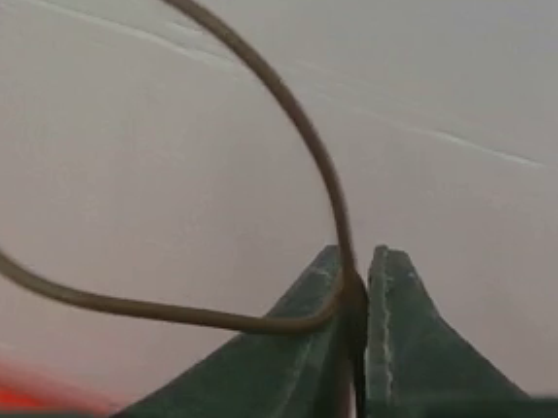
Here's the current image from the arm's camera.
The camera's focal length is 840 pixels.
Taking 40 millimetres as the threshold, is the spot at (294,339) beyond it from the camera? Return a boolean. True
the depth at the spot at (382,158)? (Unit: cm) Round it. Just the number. 18
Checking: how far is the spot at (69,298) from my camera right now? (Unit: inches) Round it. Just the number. 10
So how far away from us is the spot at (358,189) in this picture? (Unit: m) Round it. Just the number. 0.19
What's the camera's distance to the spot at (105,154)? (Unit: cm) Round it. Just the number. 21
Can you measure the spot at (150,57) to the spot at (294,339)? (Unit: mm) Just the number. 98
